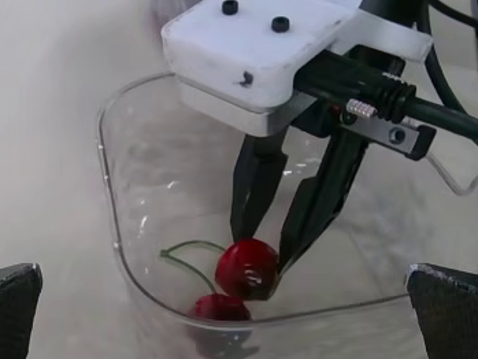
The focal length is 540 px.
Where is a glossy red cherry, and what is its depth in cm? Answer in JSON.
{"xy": [245, 276], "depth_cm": 24.6}
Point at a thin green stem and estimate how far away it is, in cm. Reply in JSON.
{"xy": [166, 255], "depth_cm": 28.1}
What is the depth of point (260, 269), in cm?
24.5
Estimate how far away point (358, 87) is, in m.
0.151
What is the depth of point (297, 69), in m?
0.151
